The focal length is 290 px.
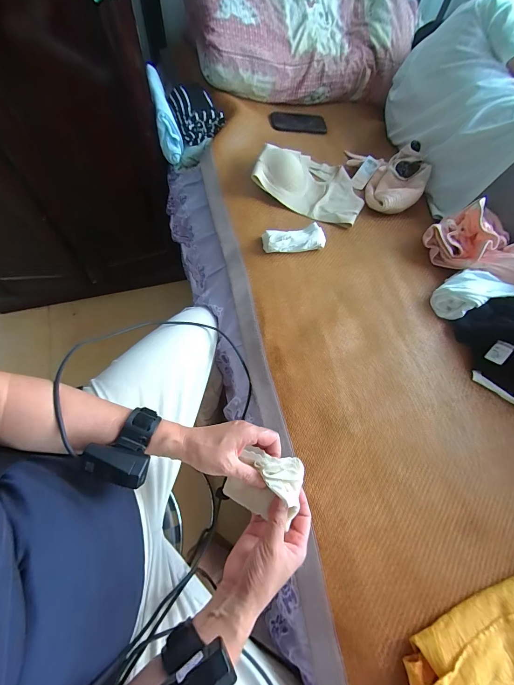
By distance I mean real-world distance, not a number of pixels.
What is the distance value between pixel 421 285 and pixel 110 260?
3.309 feet

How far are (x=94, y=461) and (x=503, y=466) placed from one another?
61.7cm

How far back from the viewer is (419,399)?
528mm

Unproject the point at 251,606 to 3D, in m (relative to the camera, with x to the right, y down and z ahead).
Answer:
(-0.006, 0.276, 0.303)

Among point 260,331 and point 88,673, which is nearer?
point 88,673

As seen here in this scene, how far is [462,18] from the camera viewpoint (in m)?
0.69

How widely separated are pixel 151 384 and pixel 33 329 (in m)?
0.90

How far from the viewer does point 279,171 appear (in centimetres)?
72.4

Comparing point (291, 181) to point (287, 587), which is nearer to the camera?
point (287, 587)

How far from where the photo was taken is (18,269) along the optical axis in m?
0.95

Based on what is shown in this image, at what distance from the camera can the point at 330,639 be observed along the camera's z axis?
0.39 metres

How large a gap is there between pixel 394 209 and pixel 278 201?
288mm

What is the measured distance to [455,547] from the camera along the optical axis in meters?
0.43

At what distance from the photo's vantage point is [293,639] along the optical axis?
434 millimetres

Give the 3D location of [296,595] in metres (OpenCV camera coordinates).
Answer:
(0.058, 0.371, 0.426)

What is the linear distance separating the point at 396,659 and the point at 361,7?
5.195 ft

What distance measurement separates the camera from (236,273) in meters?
0.64

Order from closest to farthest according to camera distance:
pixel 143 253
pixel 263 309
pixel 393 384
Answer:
pixel 393 384, pixel 263 309, pixel 143 253

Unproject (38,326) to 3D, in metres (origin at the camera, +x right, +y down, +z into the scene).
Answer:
(-0.827, -0.063, 1.093)

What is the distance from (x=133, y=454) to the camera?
0.33 meters

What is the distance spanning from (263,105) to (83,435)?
1060 mm

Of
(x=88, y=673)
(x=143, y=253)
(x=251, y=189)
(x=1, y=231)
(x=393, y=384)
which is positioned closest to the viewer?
(x=88, y=673)

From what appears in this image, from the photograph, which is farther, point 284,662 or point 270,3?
point 270,3
